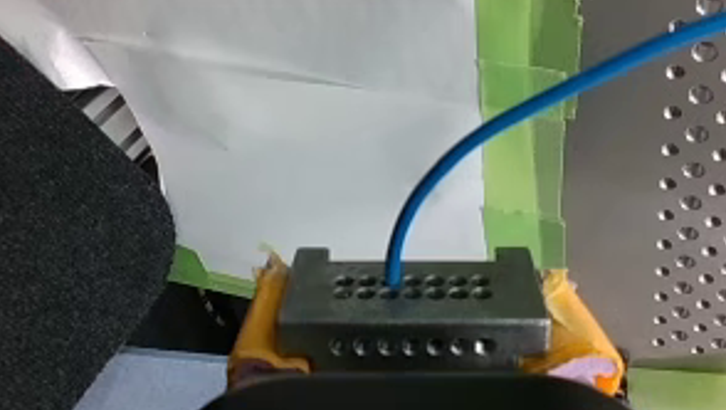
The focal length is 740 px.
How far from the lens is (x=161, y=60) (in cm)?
45.0

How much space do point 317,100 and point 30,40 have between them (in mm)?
211

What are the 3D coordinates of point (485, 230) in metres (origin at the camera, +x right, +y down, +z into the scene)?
(0.066, 0.014, 0.400)

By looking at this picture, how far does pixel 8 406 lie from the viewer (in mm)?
464

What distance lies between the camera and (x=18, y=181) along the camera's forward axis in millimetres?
476

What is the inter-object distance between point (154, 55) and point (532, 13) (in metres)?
0.247

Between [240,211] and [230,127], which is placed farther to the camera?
[240,211]

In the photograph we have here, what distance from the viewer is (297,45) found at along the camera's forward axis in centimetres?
37.6

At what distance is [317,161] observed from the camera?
431mm

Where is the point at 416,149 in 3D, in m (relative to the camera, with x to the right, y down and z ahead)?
(0.027, -0.029, 0.381)

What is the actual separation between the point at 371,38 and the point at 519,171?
0.096 m

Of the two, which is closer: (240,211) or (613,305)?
(613,305)

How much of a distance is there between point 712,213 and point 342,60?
187 millimetres

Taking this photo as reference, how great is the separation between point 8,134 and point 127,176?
0.081m

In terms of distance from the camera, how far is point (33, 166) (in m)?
0.483

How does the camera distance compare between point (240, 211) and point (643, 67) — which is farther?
point (240, 211)

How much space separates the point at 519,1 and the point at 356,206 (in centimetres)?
18.0

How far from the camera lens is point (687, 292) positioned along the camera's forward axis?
0.371 meters

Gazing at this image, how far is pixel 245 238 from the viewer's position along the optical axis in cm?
52.7

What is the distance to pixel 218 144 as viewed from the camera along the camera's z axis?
0.476 metres

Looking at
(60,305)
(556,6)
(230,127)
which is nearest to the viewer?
(556,6)

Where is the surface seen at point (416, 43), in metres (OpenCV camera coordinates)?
(0.024, -0.073, 0.332)

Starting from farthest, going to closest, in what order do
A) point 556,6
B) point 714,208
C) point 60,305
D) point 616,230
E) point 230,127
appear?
point 60,305 → point 230,127 → point 616,230 → point 714,208 → point 556,6
